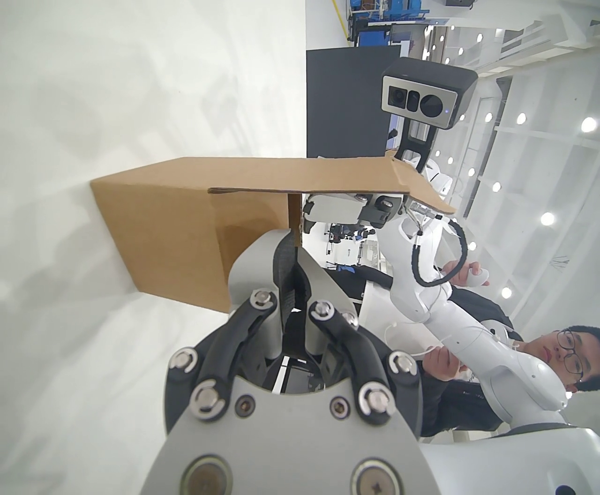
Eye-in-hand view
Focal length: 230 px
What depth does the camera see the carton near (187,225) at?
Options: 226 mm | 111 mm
111 mm
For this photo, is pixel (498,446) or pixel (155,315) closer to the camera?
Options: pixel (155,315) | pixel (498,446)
pixel (155,315)
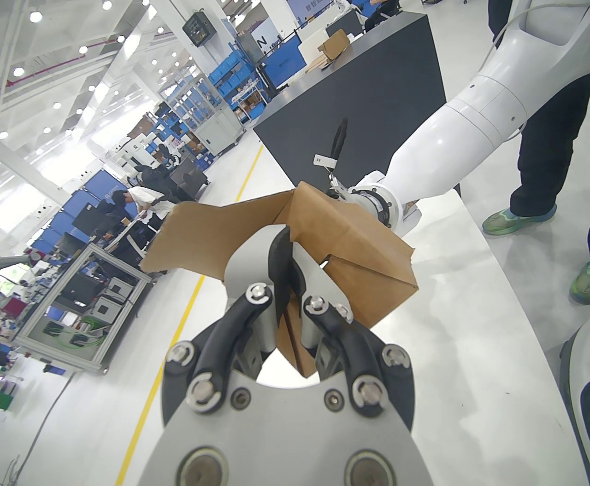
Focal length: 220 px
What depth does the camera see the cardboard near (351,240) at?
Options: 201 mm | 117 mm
117 mm
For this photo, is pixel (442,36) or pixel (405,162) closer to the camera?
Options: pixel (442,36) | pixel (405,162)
pixel (405,162)
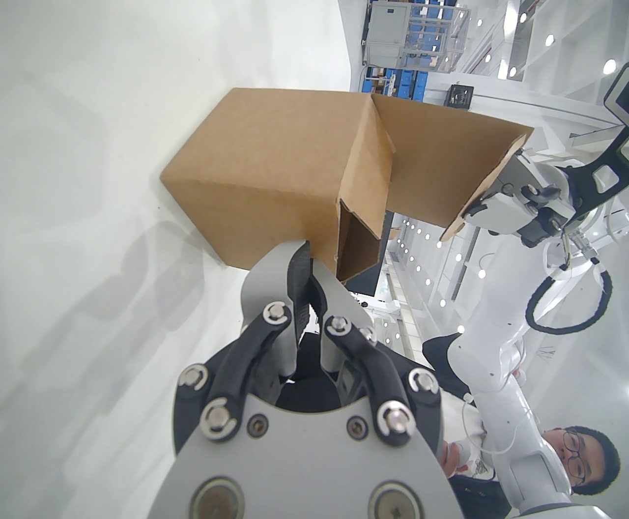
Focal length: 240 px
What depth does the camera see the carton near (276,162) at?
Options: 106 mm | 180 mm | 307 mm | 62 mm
106 mm
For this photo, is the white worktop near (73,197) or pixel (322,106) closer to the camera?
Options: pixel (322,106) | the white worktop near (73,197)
the white worktop near (73,197)
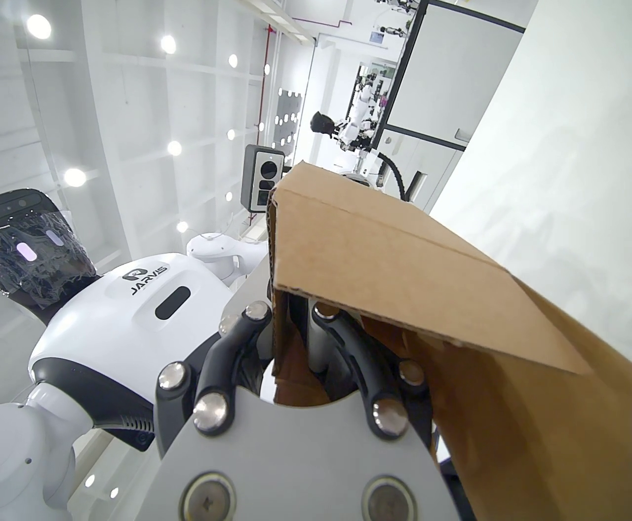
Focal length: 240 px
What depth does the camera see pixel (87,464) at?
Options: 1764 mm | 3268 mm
3268 mm
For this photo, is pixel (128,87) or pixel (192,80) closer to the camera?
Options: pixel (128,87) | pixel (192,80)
pixel (128,87)
